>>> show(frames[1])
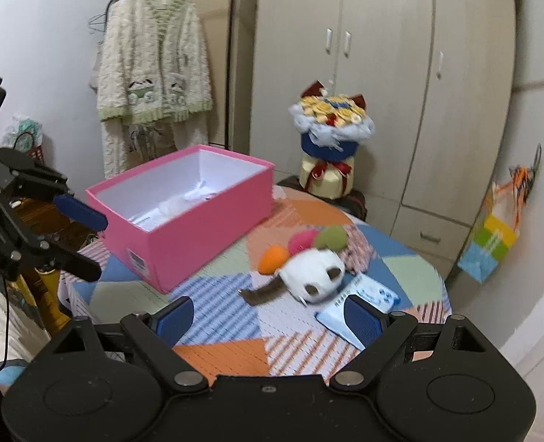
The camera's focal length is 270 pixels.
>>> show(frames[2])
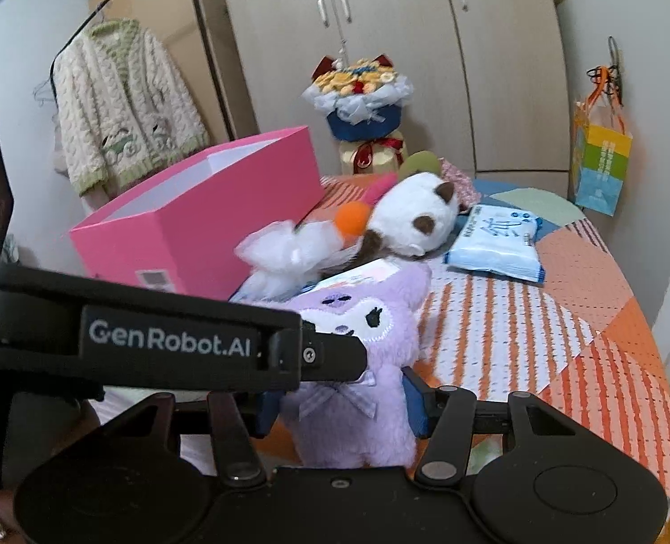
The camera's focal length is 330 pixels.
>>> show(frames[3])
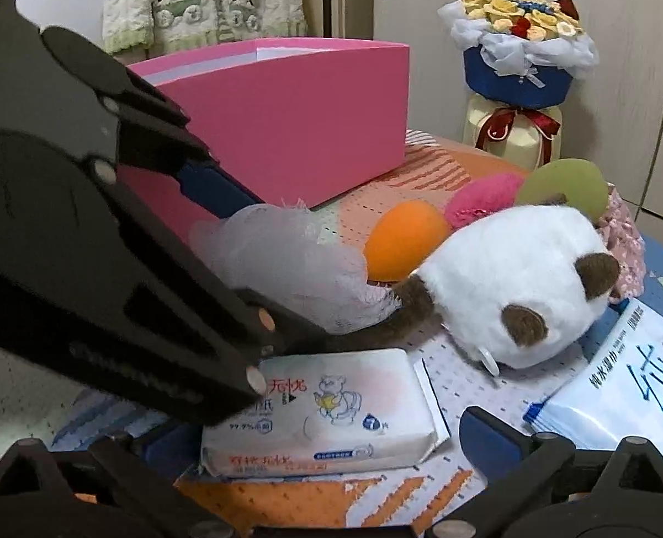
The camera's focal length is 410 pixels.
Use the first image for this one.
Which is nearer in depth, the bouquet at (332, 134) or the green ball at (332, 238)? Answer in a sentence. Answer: The green ball sits closer.
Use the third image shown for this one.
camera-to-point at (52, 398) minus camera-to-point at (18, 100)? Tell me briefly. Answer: 0.082 m.
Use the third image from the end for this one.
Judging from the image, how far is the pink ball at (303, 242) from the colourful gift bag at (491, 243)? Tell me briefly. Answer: Straight line: 0.541 m.
